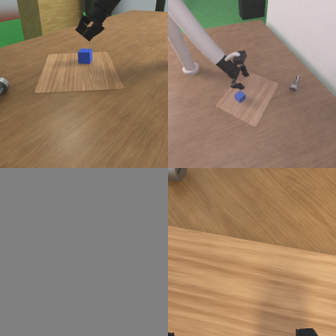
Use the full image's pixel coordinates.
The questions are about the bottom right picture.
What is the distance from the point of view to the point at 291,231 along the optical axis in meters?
0.26

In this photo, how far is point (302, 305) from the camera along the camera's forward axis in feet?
0.72

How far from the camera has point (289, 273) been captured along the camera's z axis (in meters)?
0.23

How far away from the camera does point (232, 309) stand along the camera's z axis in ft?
0.71
